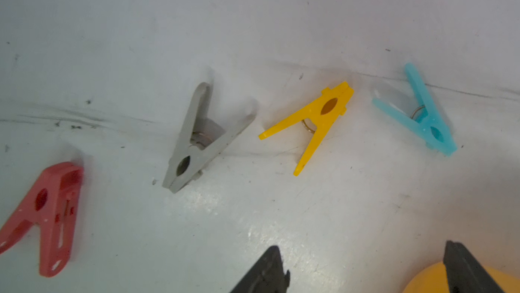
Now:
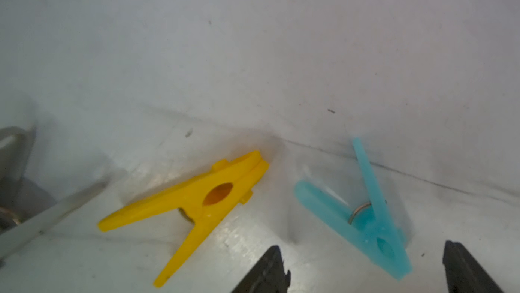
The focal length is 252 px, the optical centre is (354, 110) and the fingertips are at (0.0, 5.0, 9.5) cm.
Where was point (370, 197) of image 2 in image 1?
[423, 101]
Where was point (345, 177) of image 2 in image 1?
[402, 95]
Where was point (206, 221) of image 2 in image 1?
[322, 127]
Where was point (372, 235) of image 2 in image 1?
[427, 125]
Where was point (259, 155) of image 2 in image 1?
[347, 84]
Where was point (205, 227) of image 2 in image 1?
[321, 132]
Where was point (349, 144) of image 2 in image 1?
[402, 71]
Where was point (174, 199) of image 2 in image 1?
[302, 113]
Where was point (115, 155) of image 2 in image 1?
[258, 97]
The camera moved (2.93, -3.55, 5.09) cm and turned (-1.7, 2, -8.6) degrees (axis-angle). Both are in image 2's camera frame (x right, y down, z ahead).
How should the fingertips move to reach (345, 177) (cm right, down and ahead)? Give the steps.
In image 1: (402, 95)
Lens distortion: small
With the camera's turn undone = (402, 95) rotated by (1.7, -2, 8.6) degrees = (395, 94)
Disparity in y = 94 − 177 = -83 px
Pixels from centre = 94 − 110 = -16 px
Depth = (focal length × move down − pixels from centre × move ahead) ÷ disparity = (252 × (-3.55) − (-16) × 5.09) ÷ (-83) = (-894.6 − (-81.44)) ÷ (-83) = -813.16 ÷ (-83) = 9.8 cm
Right of the camera ≈ -0.4 cm
Down from the camera ≈ 2.4 cm
Offset = (right, down, depth) − fingertips = (-0.4, 2.4, 9.8) − (0.0, 5.0, 9.5) = (-0.4, -2.6, 0.3) cm
Between the fingers? no
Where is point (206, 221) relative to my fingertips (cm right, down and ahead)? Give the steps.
In image 1: (322, 127)
Lens distortion: small
With the camera's turn undone = (322, 127) rotated by (1.7, -2, 8.6) degrees = (311, 114)
Disparity in y = 114 − 221 = -107 px
Pixels from centre = 114 − 110 = 4 px
Depth = (focal length × move down − pixels from centre × move ahead) ÷ disparity = (252 × (-3.55) − 4 × 5.09) ÷ (-107) = (-894.6 − 20.36) ÷ (-107) = -914.96 ÷ (-107) = 8.6 cm
Right of the camera ≈ -5.1 cm
Down from the camera ≈ 3.5 cm
Offset = (right, down, depth) − fingertips = (-5.1, 3.5, 8.6) − (0.0, 5.0, 9.5) = (-5.1, -1.5, -0.9) cm
Between the fingers? no
